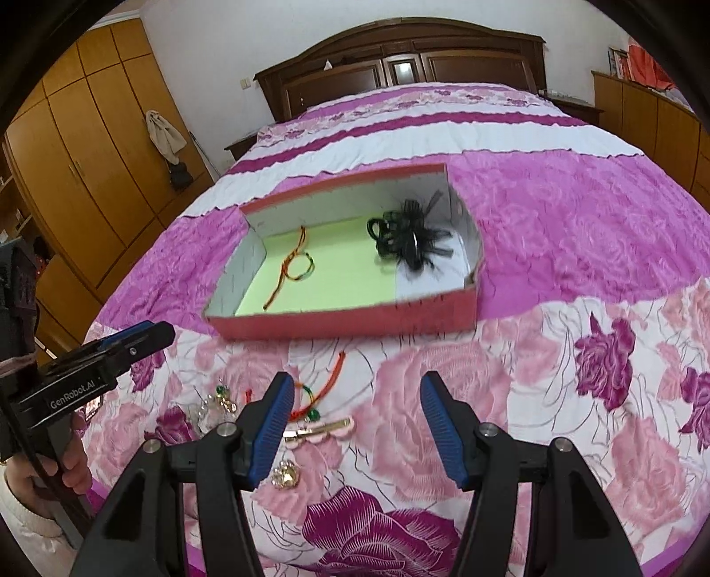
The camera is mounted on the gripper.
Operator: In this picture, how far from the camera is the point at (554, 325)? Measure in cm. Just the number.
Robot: 18.8
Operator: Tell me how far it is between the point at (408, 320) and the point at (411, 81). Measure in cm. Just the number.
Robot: 180.5
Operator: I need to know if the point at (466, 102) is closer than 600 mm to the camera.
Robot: no
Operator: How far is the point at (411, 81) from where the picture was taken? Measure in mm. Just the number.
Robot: 1251
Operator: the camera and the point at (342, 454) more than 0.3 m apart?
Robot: no
